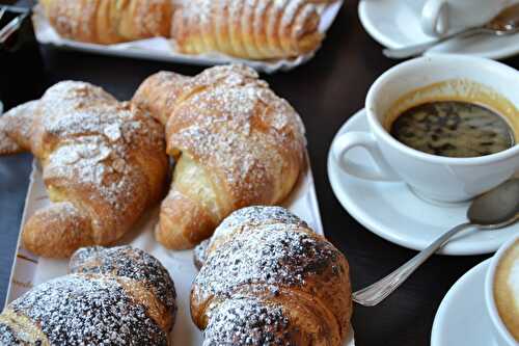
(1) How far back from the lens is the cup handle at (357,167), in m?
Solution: 0.53 metres from the camera.
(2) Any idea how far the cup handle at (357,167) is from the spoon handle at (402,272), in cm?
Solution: I'd say 8 centimetres.
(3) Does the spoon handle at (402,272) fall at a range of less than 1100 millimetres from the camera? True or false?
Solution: true
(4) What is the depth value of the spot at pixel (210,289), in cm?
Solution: That's 45 centimetres.
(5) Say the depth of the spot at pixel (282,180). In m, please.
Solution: About 0.52 metres from the camera.
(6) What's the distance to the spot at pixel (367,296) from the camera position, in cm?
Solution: 47 centimetres, roughly.
